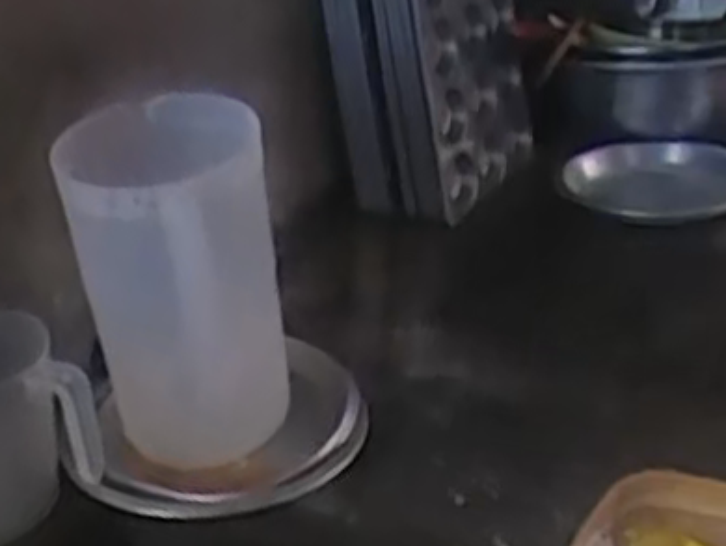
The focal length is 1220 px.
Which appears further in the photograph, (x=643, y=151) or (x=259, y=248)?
(x=643, y=151)

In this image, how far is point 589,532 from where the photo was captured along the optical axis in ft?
2.567

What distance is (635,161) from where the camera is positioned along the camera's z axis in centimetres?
147.2

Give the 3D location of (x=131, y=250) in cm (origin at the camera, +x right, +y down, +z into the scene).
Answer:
(-16.2, -1.6, 86.2)

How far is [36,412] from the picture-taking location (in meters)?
0.881

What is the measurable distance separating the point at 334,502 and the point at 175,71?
478 mm

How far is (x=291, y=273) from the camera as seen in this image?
4.186ft

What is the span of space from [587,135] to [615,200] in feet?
0.331

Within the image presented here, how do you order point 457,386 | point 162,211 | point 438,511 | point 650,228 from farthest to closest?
point 650,228 → point 457,386 → point 438,511 → point 162,211

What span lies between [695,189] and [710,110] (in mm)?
102

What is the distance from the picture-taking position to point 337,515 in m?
0.917

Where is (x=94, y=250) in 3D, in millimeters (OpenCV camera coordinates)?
(-191, -16, 877)

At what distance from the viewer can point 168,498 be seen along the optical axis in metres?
0.917

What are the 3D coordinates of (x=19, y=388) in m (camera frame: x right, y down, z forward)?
(-0.238, 0.079, 0.866)

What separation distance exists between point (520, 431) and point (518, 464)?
0.043m

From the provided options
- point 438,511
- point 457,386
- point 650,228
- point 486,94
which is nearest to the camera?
point 438,511

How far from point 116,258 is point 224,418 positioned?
0.160 metres

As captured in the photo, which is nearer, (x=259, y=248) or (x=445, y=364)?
(x=259, y=248)

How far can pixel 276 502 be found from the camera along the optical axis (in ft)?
3.011

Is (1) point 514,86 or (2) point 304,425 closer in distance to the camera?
(2) point 304,425

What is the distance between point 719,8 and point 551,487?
2.986 feet

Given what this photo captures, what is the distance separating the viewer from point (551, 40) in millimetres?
1444

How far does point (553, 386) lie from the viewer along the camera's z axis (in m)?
1.048
